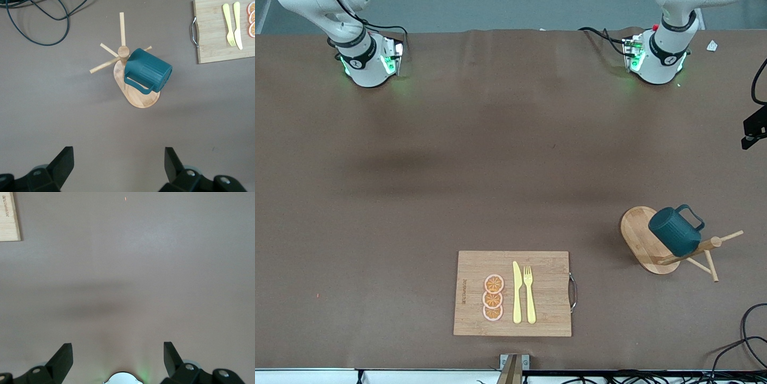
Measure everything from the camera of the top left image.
gripper lateral delta to the cup @ column 149, row 72: Right 2.3 inches.
forward distance from the gripper tips along the gripper's axis to the cup @ column 149, row 72: 8.1 inches.
the cup @ column 149, row 72 above/below tool axis (wrist cam): Up 4.0 inches.
